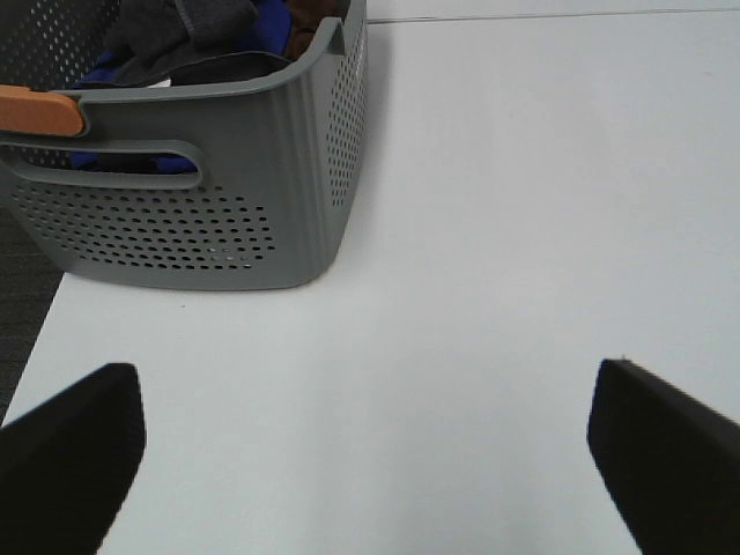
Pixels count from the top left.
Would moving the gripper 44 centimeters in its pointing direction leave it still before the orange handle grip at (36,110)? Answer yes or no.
no
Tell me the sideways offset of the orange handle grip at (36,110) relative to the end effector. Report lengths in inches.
left 6.6 inches
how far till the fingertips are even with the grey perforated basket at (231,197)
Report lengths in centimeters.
24.3 centimeters
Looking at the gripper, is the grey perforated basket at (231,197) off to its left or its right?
left
